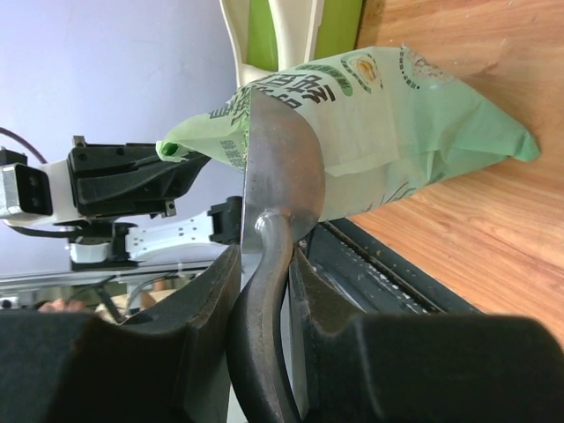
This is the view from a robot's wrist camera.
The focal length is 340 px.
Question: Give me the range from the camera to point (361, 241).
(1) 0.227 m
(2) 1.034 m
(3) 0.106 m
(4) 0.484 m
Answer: 4

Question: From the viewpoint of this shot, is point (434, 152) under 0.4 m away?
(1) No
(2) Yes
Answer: 2

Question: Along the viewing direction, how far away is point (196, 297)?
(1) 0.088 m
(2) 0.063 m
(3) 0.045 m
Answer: 1

